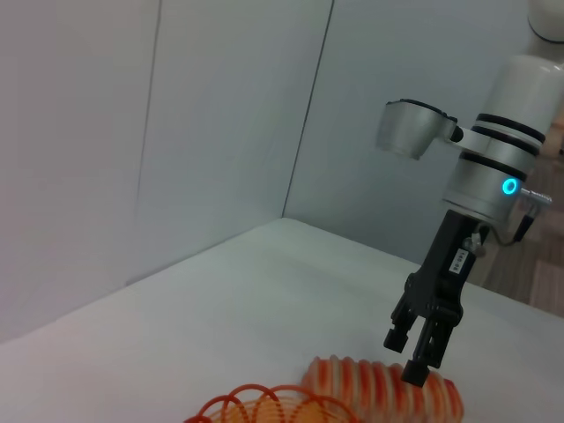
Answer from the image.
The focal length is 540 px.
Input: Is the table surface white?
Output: yes, it's white
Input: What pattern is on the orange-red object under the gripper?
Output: ridges or stripes
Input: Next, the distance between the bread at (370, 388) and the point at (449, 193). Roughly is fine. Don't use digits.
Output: eighteen centimetres
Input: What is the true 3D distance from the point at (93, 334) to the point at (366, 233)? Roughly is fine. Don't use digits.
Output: fifty-three centimetres
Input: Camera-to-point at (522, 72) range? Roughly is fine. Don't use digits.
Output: forty centimetres
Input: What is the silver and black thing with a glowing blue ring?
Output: a robot arm
